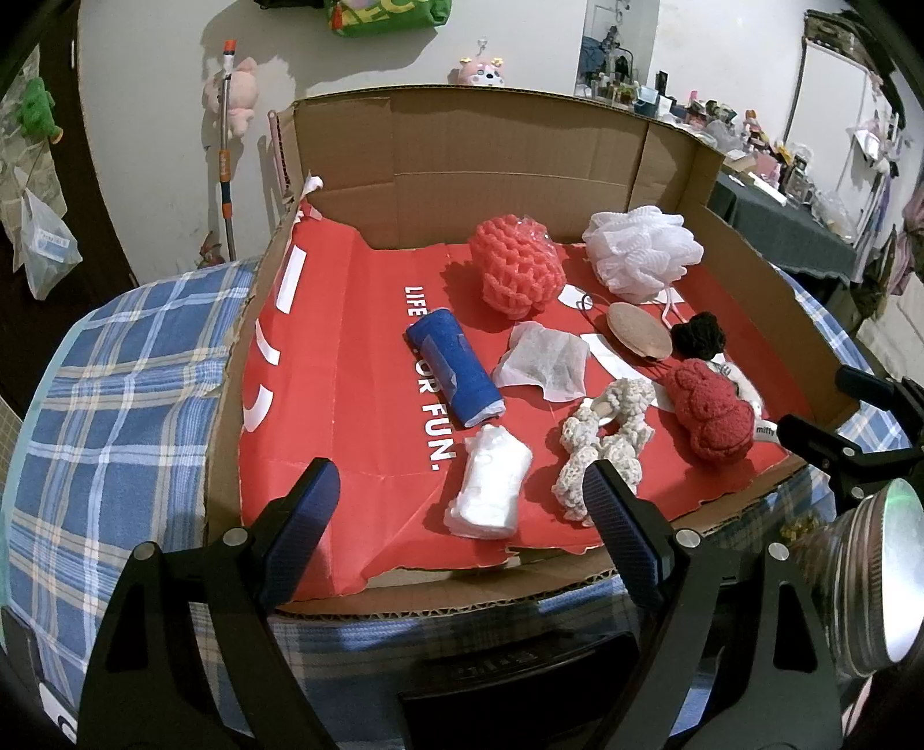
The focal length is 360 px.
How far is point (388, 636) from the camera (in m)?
0.113
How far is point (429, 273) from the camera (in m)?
0.264
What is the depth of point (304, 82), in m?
0.719
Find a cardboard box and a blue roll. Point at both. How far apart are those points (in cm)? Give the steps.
Cardboard box: at (415, 165), depth ~ 23.3 cm
Blue roll: at (438, 337), depth ~ 19.9 cm
Offset across the image ~ 13.5 cm
Depth offset = 23.3 - 19.9 = 3.4 cm
Distance = sqrt(offset across the image**2 + depth offset**2) = sqrt(13.5**2 + 3.4**2) = 13.9 cm
